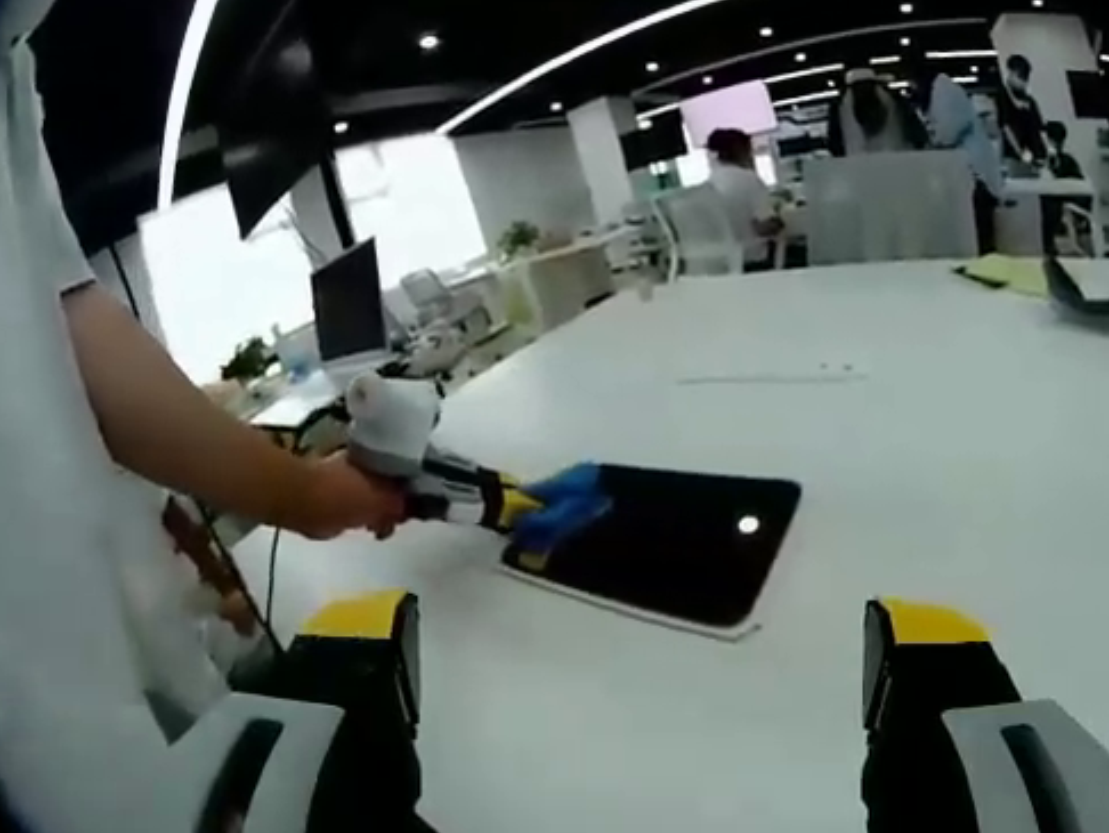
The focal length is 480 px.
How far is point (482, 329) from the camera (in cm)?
448.9
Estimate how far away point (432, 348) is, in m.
3.682
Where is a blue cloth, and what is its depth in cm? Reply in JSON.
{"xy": [573, 496], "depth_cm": 43.4}
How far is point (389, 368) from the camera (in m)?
0.866
